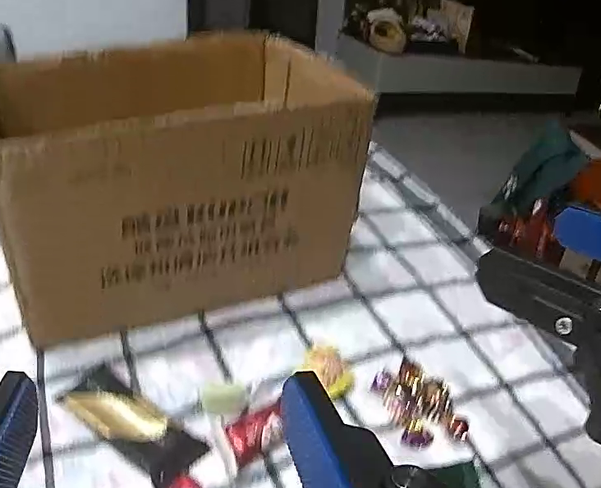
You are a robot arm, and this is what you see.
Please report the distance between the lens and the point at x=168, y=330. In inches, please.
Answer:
13.0
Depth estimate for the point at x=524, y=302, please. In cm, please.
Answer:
14.3
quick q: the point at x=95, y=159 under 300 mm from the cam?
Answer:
yes
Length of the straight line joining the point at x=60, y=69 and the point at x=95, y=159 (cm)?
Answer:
14.4
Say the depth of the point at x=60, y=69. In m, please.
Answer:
0.321
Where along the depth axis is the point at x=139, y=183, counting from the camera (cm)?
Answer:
25.2
